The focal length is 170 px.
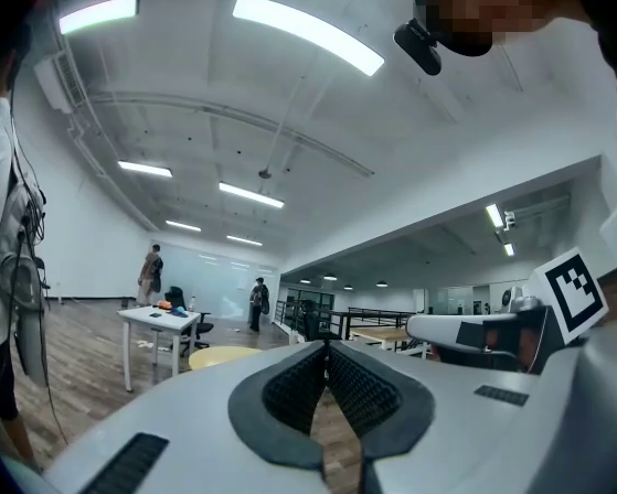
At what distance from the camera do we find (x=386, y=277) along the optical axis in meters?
6.976

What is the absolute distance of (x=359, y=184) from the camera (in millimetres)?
3085

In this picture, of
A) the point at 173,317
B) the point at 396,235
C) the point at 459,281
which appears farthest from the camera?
the point at 459,281

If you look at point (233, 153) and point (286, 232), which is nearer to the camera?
point (233, 153)

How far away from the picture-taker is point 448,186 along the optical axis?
1.401 metres

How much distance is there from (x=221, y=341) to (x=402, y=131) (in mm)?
5041

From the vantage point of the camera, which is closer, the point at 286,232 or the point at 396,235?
the point at 396,235

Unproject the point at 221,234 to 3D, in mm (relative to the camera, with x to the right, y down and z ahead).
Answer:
(-3480, -536, 6383)

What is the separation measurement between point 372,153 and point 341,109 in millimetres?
909

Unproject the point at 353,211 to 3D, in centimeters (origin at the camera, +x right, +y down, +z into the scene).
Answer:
(84.7, -69.0, 306.4)

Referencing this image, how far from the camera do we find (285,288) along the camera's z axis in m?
6.833

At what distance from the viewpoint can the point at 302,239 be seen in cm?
536.2

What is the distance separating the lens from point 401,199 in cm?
203.7

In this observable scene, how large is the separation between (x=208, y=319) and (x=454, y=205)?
21.820 ft

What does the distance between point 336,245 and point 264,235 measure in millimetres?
4219

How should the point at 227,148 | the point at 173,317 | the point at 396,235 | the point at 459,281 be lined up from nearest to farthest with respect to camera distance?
the point at 173,317
the point at 396,235
the point at 227,148
the point at 459,281

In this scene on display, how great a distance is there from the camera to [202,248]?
5.958m

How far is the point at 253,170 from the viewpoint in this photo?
11.560 ft

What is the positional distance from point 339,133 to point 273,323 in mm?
6368

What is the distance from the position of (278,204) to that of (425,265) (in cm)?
664.5

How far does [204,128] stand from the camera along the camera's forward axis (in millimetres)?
2462

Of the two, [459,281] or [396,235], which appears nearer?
[396,235]

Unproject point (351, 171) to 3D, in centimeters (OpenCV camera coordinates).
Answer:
(74.3, -136.1, 279.9)
